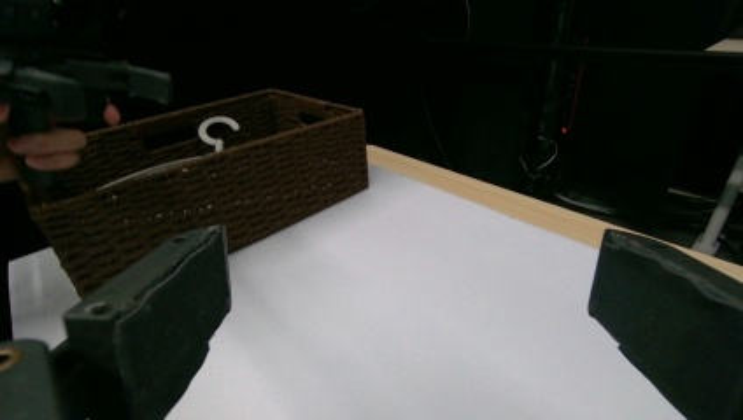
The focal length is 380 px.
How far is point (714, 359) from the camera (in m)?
0.062
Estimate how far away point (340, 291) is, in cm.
39.6
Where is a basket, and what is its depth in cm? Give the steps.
Pixel: (218, 184)
Endpoints: (41, 226), (366, 132)
Size in the image = sqrt((366 - 41)**2 + (226 - 132)**2) = 338 px
Physical size ~ 38.1 cm
Distance from the camera = focal length * physical size / size in the image = 380 * 38.1 / 338 = 42.8 cm
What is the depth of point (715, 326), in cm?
6.2
